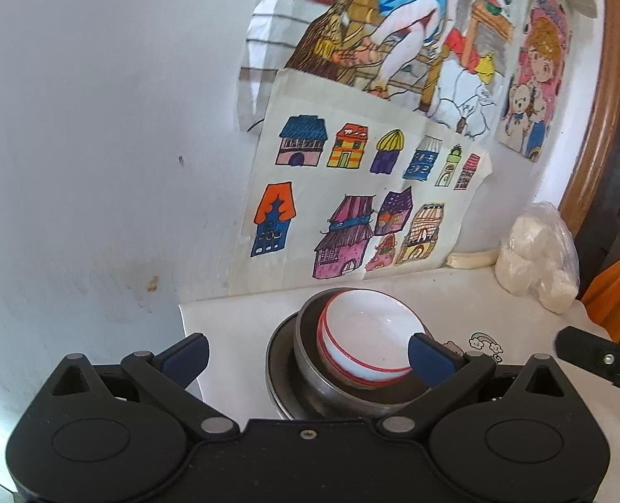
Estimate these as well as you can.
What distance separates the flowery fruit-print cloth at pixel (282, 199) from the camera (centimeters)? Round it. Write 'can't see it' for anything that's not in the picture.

can't see it

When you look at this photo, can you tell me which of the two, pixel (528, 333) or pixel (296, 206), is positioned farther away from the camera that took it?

pixel (528, 333)

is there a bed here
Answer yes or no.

no

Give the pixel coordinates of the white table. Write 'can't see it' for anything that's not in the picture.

(239, 320)

